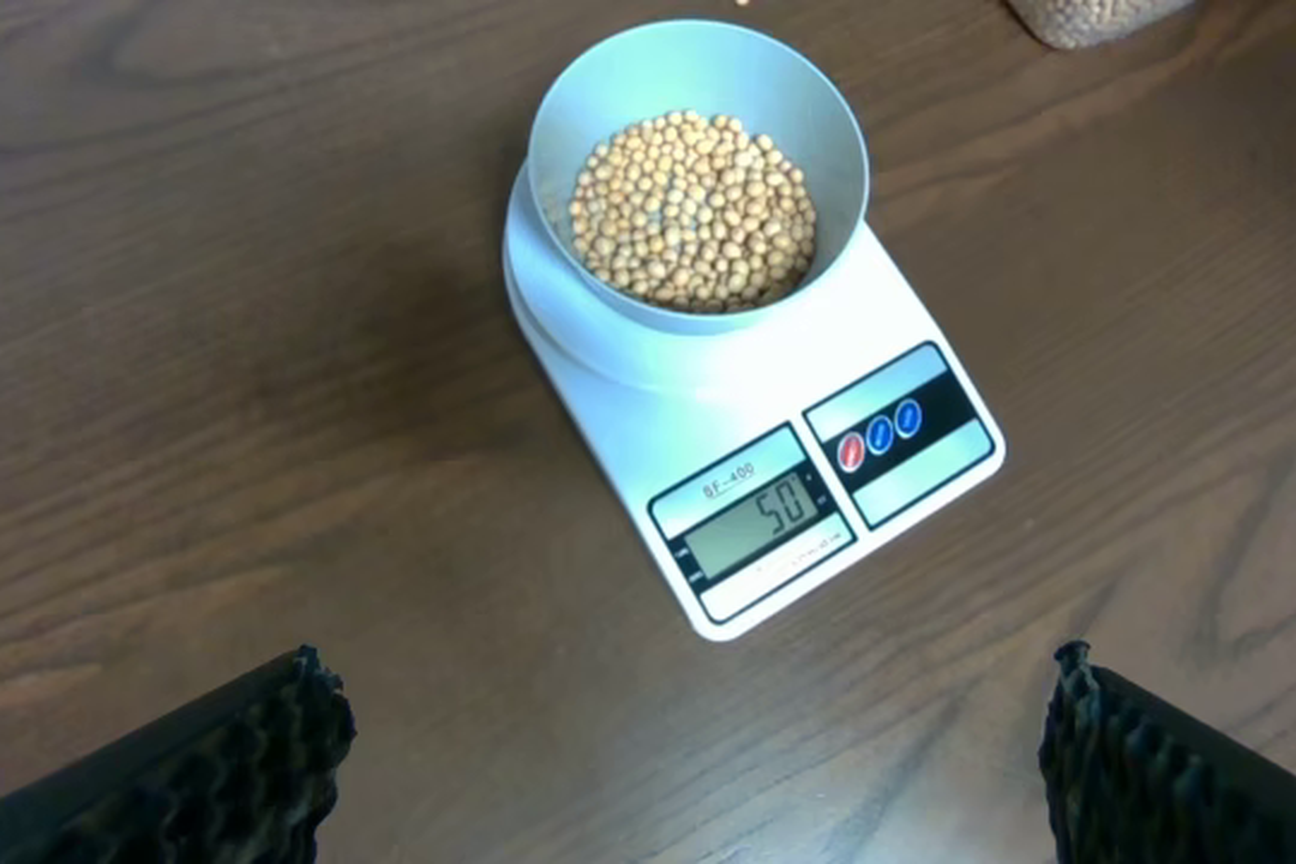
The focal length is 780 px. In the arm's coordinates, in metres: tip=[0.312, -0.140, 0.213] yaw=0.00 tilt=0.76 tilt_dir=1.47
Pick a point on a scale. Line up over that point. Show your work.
Scale: pixel (903, 303)
Going straight down, the gripper lands at: (645, 686)
Error right in the image ≈ 0.104 m
Error up in the image ≈ 0.155 m
Image right, in the arm's axes = (cos(yaw), sin(yaw)) = (cos(0.00), sin(0.00)) = (1.000, 0.000)
Image up, in the arm's axes = (-sin(yaw), cos(yaw)) = (0.000, 1.000)
Move = error right * image right + error up * image up = 0.104 * (1.000, 0.000) + 0.155 * (0.000, 1.000) = (0.104, 0.155) m
Goal = tip + move = (0.312, -0.140) + (0.104, 0.155) = (0.416, 0.015) m
Length of the move = sqrt(0.104^2 + 0.155^2) = 0.187 m
Lined up before moving (within 0.02 m)? 0.187 >= 0.02, so no
